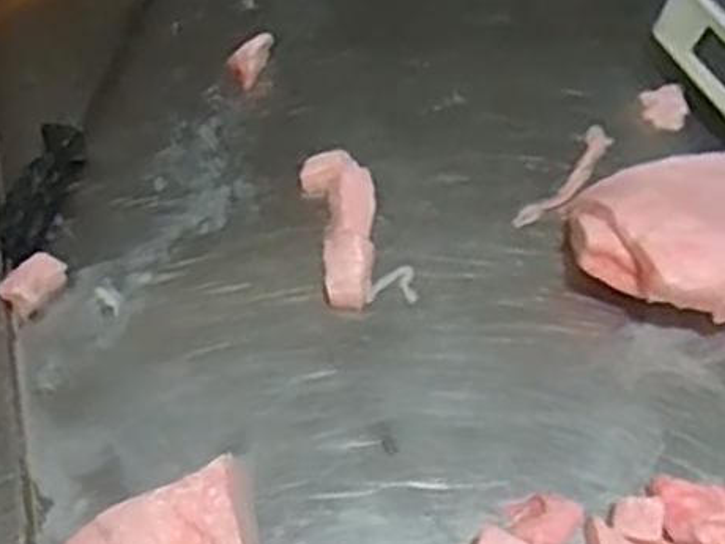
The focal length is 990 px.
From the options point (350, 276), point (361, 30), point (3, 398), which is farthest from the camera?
point (361, 30)

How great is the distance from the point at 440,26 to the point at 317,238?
0.901ft

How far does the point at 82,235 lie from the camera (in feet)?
2.549

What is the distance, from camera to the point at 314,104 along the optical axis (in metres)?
0.877

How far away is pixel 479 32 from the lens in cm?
95.7

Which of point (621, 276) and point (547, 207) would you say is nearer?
point (621, 276)

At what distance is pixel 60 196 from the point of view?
0.779 m

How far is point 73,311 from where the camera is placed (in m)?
0.740

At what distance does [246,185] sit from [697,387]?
38.3 cm

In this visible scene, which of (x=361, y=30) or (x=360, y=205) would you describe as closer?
(x=360, y=205)

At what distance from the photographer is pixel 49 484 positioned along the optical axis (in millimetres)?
650

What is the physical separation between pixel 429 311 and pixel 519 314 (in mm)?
69

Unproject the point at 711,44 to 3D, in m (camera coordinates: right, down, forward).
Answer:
(0.293, -0.190, 0.868)

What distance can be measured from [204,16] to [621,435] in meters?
0.563

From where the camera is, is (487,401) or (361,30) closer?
(487,401)

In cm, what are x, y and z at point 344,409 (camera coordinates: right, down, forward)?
(-1.4, 9.8, 70.5)

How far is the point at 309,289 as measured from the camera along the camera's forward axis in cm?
76.0

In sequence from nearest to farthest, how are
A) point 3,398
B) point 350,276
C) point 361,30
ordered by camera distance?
1. point 3,398
2. point 350,276
3. point 361,30

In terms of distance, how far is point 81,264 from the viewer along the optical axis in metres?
0.761

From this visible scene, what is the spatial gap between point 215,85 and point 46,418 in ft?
1.137

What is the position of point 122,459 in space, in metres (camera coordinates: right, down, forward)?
(-0.166, 0.129, 0.670)

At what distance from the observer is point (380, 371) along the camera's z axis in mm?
726

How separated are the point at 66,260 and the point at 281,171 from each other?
0.634 ft
